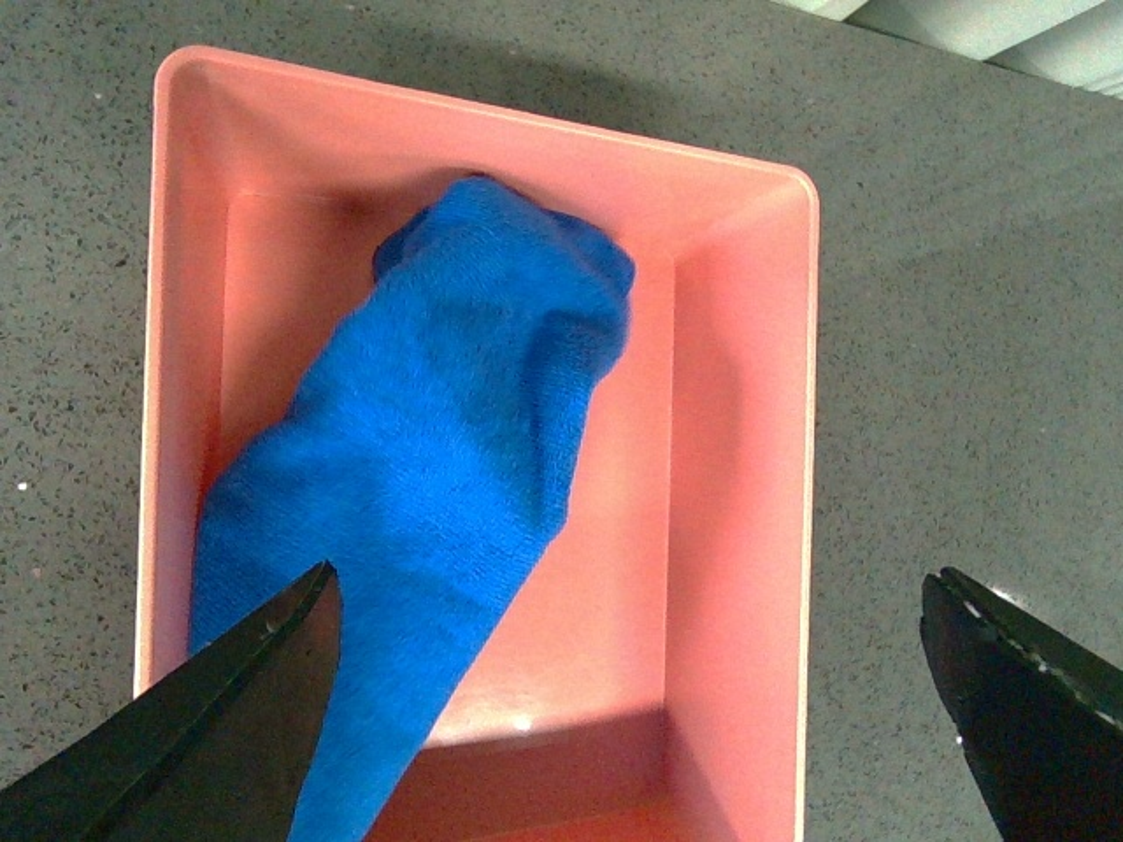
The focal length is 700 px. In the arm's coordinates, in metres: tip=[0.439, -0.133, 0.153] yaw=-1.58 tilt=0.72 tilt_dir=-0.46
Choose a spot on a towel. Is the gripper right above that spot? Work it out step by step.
Towel: pixel (441, 476)
Spot straight below the gripper: (416, 534)
Error right in the image: about 0.007 m
Error up in the image: about 0.021 m
Image right, in the arm's axes = (cos(yaw), sin(yaw)) = (cos(-1.58), sin(-1.58)) = (-0.009, -1.000)
Image up, in the arm's axes = (-sin(yaw), cos(yaw)) = (1.000, -0.009)
Move = error right * image right + error up * image up = 0.007 * (-0.009, -1.000) + 0.021 * (1.000, -0.009) = (0.021, -0.007) m
Goal = tip + move = (0.439, -0.133) + (0.021, -0.007) = (0.460, -0.140) m
Distance to move = sqrt(0.021^2 + (-0.007)^2) = 0.022 m
Lined up (within 0.02 m)? 0.022 >= 0.02, so no
